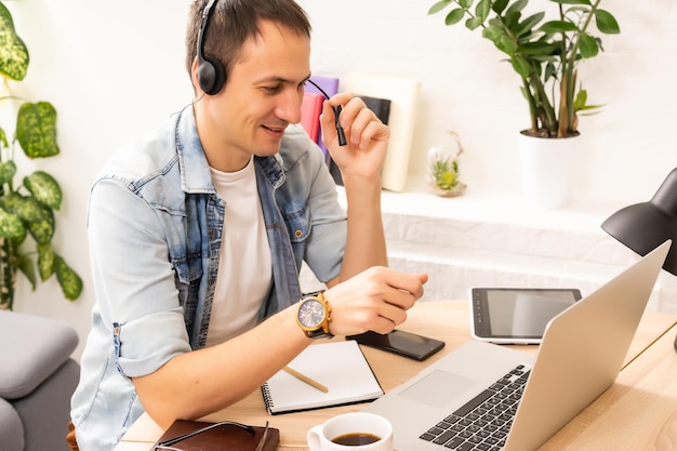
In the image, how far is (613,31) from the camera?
2408 millimetres

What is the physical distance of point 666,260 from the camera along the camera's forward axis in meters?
1.46

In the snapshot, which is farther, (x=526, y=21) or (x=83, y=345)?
(x=83, y=345)

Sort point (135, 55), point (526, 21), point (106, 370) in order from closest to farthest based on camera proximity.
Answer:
point (106, 370)
point (526, 21)
point (135, 55)

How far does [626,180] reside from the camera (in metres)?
2.66

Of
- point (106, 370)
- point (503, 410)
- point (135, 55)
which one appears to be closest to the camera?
point (503, 410)

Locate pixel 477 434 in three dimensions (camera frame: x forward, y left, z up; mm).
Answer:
(1274, -194, -291)

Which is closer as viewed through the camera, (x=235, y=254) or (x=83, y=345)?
(x=235, y=254)

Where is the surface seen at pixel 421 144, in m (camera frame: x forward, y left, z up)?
(2.87, -0.26, 0.25)

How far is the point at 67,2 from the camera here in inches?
124

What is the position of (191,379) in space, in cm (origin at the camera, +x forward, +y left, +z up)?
(136, 22, -23)

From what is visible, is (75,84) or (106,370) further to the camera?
(75,84)

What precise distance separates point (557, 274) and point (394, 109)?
27.0 inches

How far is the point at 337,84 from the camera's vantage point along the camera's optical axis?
112 inches

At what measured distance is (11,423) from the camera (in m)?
2.24

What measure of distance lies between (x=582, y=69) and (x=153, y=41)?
55.7 inches

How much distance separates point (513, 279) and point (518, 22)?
72cm

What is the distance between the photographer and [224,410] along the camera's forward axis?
1.40 m

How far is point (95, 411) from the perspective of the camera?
1.63m

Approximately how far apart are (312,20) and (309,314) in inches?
65.7

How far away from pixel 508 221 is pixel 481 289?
79 centimetres

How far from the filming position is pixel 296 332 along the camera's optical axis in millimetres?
1378

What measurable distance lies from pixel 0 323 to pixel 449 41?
59.9 inches
